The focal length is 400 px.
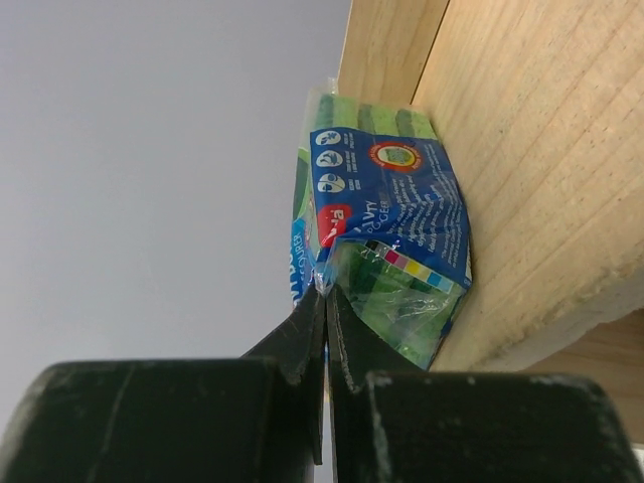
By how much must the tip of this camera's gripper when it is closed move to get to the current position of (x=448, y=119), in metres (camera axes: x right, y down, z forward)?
(0.057, -0.079, 0.037)

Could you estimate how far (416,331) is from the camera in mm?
148

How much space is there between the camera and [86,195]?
44.4cm

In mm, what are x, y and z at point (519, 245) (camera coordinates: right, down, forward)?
(54, -1, 113)

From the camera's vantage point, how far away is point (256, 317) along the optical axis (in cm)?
54.4

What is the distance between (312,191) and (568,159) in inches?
3.38

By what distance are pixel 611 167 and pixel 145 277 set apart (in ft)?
1.70

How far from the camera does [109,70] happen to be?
1.247 feet

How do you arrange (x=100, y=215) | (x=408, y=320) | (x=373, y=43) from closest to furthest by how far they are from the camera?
(x=408, y=320) → (x=373, y=43) → (x=100, y=215)

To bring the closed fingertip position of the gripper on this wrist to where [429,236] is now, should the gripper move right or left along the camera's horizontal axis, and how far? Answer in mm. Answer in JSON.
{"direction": "right", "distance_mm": 36}

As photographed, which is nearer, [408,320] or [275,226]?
[408,320]

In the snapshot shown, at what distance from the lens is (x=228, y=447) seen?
0.03m

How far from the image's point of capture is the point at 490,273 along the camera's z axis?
0.13 metres

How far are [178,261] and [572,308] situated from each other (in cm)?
47.3

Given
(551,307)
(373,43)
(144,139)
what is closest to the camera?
(551,307)

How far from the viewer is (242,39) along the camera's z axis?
1.240 feet

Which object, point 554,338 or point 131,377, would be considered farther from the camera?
point 554,338

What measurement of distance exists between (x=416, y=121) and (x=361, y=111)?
0.03 metres

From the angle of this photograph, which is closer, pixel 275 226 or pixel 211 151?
pixel 211 151

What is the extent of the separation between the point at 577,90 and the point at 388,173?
0.08 m

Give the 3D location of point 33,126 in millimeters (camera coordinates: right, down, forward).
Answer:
(-302, -124, 399)

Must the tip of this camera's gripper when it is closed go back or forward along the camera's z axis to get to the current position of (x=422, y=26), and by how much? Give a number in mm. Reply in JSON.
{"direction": "forward", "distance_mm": 74}

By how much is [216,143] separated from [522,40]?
36.1cm

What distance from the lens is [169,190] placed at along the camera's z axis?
45.4cm

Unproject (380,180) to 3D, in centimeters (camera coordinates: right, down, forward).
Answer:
(2.0, -2.7, 15.9)

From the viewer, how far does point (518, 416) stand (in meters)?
0.03

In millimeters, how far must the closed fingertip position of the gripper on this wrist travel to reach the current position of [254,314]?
412
